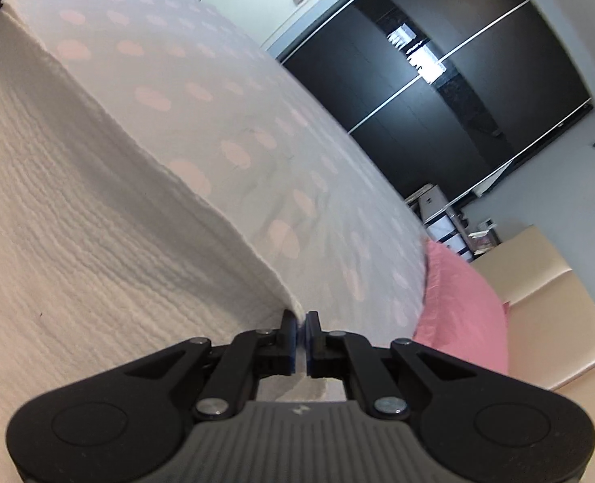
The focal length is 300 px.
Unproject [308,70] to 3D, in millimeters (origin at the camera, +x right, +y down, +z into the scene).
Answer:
(75, -1297, 2050)

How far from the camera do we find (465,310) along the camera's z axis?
2.451 feet

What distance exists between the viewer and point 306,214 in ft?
1.993

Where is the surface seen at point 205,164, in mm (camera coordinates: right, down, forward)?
(-145, -120, 451)

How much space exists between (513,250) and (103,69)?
67.18 inches

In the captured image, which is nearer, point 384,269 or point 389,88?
point 384,269

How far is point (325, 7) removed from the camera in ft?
5.648

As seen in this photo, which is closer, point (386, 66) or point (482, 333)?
point (482, 333)

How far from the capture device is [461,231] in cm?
155.3

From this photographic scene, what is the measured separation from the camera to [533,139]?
5.739 feet

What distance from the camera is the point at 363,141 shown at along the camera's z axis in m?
2.182

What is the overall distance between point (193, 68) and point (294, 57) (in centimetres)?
175.2

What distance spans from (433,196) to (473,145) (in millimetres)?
679

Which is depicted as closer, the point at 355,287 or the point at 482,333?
the point at 355,287

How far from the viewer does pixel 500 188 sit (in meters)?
1.927

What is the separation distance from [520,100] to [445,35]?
0.745 meters

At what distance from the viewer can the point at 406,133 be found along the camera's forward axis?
2.059 meters
